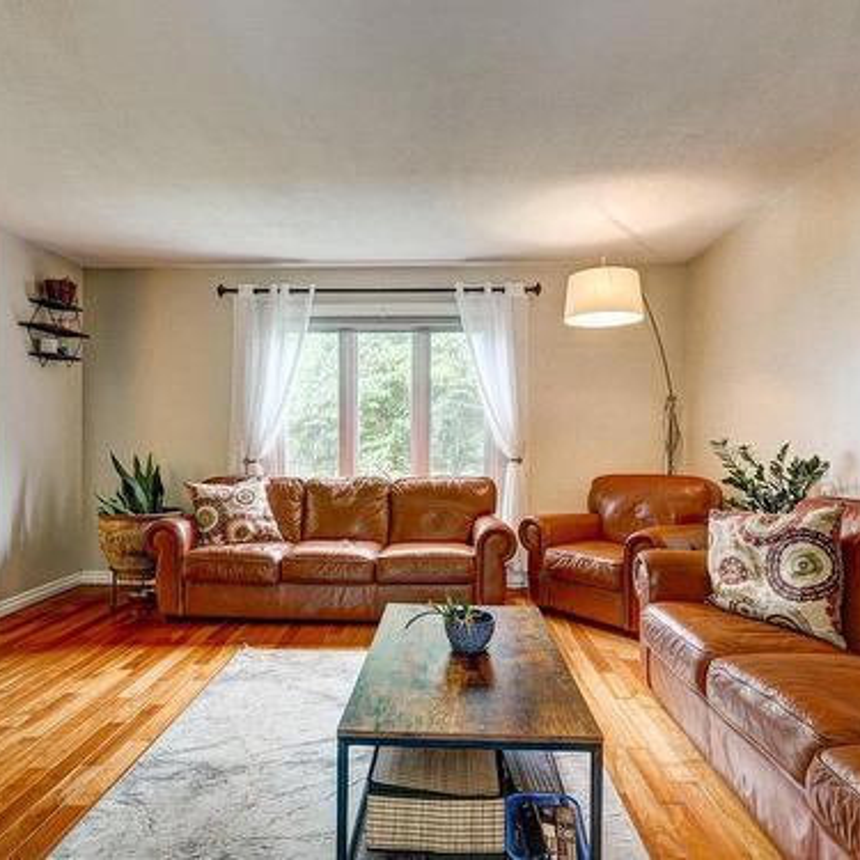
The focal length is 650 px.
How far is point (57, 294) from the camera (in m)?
4.451
